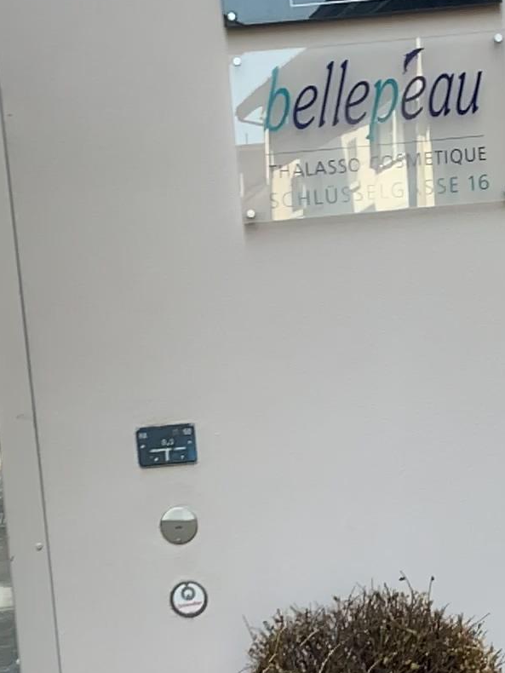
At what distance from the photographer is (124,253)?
2536 mm

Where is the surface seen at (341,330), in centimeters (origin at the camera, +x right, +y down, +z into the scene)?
(16, -1, 253)

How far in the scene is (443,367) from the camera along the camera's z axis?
253cm

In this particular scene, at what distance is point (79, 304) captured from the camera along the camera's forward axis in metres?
2.54

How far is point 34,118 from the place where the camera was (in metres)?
2.54

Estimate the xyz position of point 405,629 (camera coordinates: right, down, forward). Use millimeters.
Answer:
(231, 444, 2036)

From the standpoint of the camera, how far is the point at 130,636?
8.28ft

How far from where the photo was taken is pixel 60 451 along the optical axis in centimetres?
254

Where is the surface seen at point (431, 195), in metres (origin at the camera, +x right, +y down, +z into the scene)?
(0.33, -0.26, 2.53)

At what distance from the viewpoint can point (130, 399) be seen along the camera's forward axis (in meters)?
2.53

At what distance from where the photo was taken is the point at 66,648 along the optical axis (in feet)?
8.25

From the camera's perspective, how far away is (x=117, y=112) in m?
2.54
